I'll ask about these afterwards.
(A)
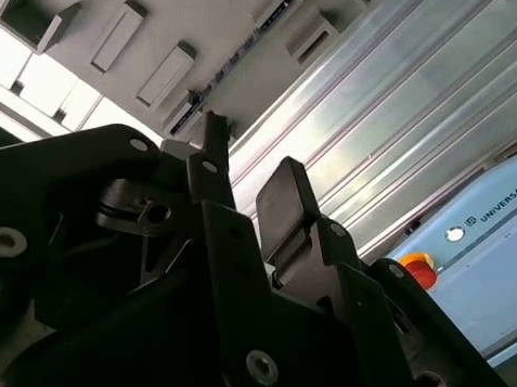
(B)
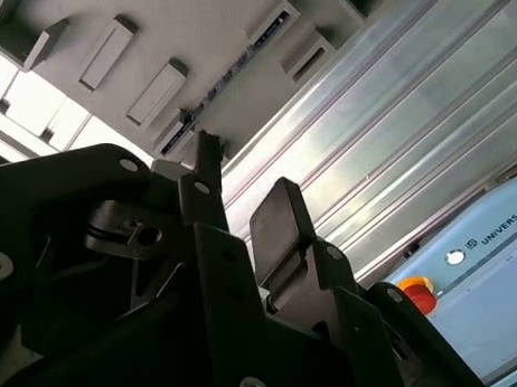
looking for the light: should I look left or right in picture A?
right

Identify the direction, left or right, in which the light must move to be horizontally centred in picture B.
left

